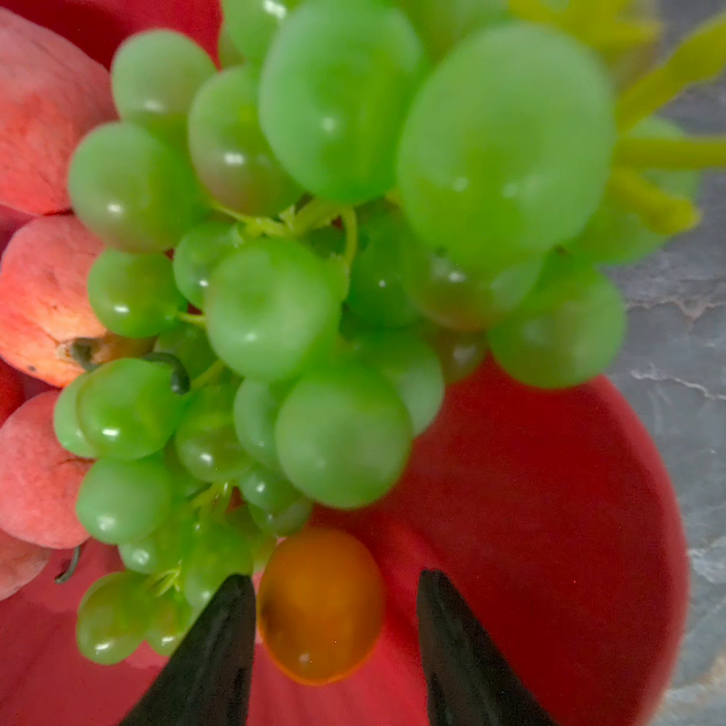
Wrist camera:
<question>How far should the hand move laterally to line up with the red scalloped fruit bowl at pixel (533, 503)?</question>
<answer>4.2 cm right</answer>
